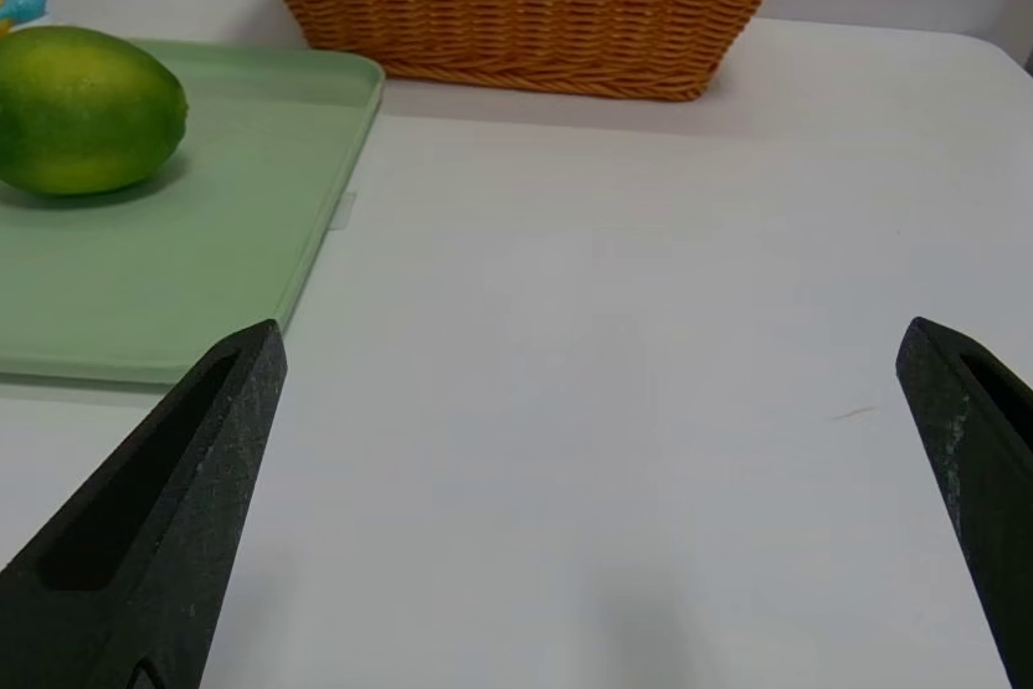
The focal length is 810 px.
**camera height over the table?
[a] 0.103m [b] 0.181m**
b

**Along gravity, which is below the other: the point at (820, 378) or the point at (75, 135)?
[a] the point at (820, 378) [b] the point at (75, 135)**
a

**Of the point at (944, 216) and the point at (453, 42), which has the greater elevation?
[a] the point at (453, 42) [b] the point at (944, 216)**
a

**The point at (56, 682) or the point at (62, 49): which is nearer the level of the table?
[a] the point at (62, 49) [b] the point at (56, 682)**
a

